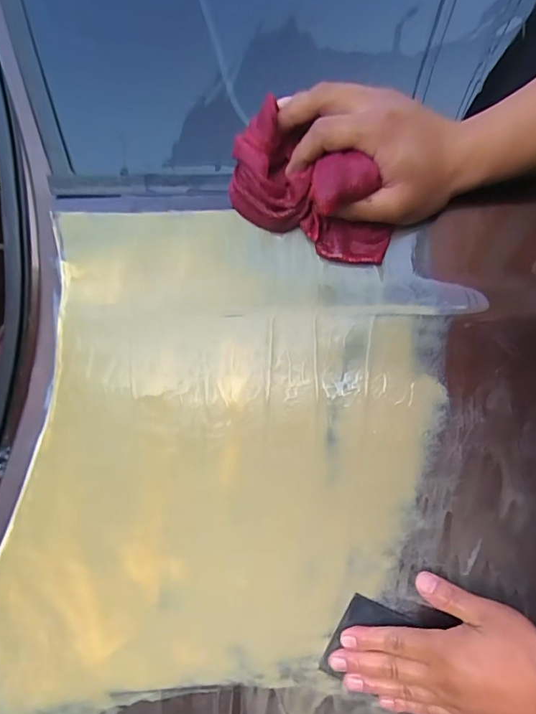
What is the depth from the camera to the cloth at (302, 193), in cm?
38.6
